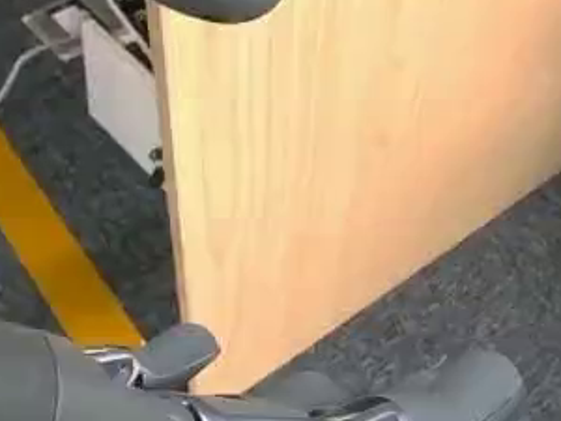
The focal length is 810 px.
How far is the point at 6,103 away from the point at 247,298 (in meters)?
0.468

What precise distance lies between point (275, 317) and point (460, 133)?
234 mm

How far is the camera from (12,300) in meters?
0.829

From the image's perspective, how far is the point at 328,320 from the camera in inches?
31.96

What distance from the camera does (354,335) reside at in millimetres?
838

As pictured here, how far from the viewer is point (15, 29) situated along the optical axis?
104.7 centimetres

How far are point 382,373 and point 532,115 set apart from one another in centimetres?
30.0

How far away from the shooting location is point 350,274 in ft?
2.541

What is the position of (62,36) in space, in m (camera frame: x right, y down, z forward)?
(-0.281, -0.226, 1.044)

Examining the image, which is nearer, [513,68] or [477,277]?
[513,68]

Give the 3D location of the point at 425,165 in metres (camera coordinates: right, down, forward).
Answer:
(0.130, -0.041, 0.719)

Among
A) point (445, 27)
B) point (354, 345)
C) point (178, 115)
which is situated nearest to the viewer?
point (178, 115)

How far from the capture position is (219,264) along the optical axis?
1.997ft

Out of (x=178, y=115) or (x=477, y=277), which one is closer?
(x=178, y=115)

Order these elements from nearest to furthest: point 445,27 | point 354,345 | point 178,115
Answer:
point 178,115, point 445,27, point 354,345

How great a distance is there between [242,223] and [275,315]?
169 millimetres

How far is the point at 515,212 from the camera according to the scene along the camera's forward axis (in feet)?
3.106

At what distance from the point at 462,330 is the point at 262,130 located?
16.68 inches

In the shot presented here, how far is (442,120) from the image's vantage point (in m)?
0.684

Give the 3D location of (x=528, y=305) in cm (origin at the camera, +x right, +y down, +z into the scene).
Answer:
(26.9, 10.3, 87.8)

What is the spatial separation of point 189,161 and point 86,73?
0.492 metres

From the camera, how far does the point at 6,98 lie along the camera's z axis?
97.5 cm

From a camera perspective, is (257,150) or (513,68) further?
(513,68)
